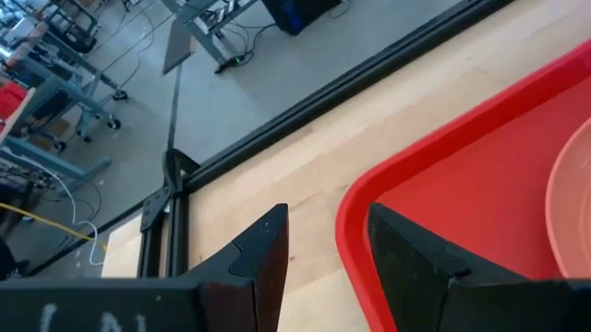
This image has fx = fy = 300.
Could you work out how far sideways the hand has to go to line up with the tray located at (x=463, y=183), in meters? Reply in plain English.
The left-right offset of the tray located at (x=463, y=183) with respect to the end effector is 0.143 m to the right.
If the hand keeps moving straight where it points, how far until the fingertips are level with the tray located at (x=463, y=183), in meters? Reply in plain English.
Looking down the gripper's axis, the fingertips are behind the tray located at (x=463, y=183) by 0.160 m.
